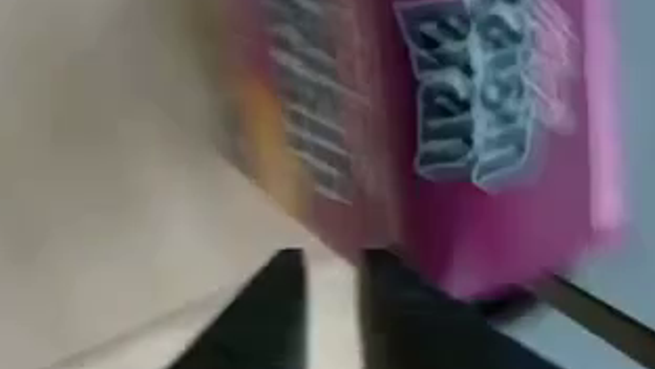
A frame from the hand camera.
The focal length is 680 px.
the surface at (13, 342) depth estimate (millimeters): 203
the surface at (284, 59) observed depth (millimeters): 153
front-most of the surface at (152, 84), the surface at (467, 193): surface at (467, 193)
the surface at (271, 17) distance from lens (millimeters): 155
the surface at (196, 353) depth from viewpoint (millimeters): 70
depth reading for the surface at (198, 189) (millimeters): 212
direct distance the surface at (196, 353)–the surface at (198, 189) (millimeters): 146
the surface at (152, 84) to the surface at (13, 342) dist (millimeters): 90
